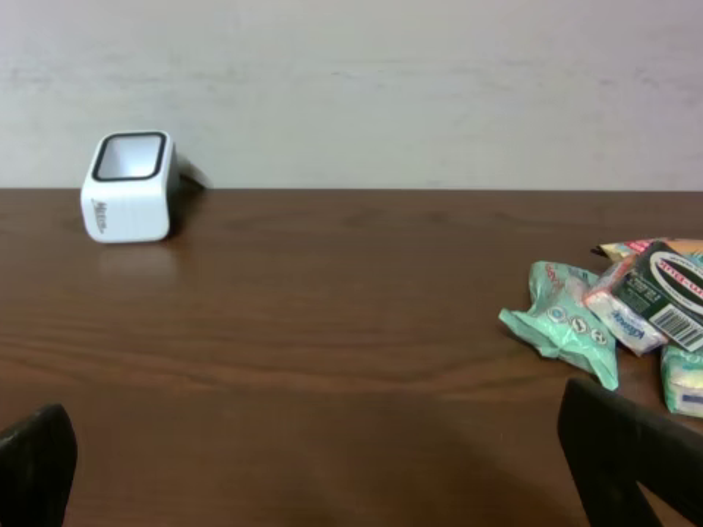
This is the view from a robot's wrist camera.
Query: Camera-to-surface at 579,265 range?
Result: About 475 millimetres.
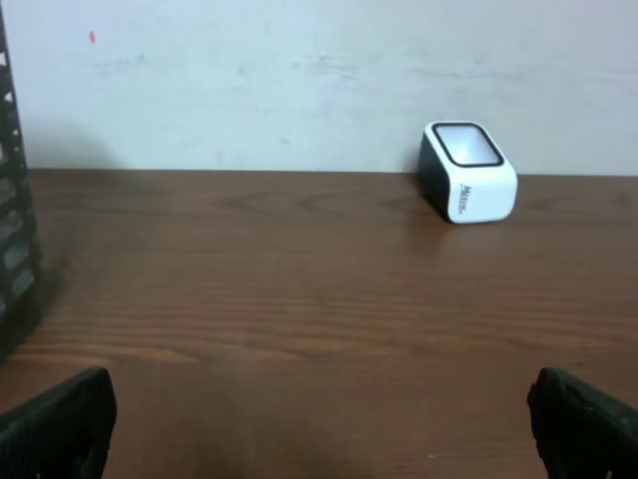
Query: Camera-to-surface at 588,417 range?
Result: About 75 millimetres.
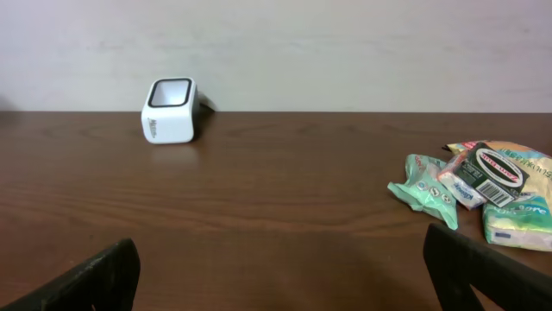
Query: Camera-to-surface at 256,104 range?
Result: About 612 millimetres.
